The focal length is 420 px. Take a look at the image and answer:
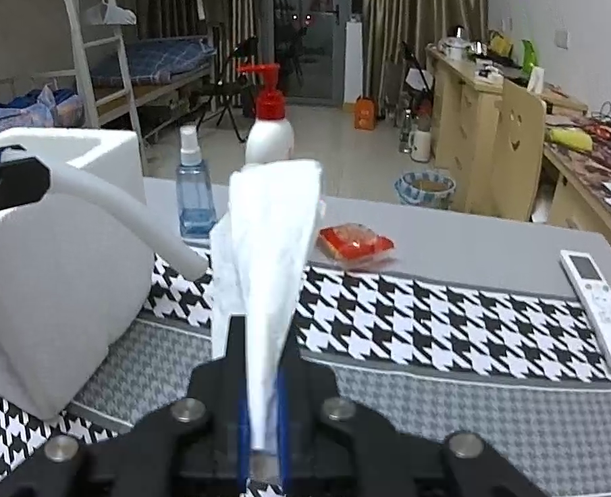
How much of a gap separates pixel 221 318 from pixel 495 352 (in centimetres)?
29.1

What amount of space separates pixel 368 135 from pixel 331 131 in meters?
0.29

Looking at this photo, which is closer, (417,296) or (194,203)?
(417,296)

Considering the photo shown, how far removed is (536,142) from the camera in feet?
2.93

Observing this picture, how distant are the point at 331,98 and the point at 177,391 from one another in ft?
12.75

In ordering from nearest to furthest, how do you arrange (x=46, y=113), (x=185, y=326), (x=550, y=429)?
1. (x=550, y=429)
2. (x=185, y=326)
3. (x=46, y=113)

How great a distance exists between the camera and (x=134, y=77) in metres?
2.77

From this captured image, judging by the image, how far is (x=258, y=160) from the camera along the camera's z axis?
1.224ft

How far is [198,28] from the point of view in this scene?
3.42 meters

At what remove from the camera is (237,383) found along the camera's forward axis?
87 mm

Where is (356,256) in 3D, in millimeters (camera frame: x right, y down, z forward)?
(52, 9, 418)

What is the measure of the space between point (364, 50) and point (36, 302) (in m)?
3.76

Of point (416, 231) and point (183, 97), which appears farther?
point (183, 97)

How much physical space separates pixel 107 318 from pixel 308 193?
0.23 meters

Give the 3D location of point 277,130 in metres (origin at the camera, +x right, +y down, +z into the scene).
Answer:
(-0.025, -0.109, 0.372)

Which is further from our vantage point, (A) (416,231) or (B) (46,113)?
(B) (46,113)

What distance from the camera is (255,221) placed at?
0.14 metres

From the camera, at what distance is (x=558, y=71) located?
5.794ft

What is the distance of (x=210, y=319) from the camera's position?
0.36m

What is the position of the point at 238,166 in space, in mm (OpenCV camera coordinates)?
(-414, -512, 2536)

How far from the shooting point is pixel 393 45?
328.4 centimetres

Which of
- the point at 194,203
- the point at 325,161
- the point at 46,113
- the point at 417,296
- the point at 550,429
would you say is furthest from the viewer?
the point at 325,161

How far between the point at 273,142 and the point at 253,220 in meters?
0.25
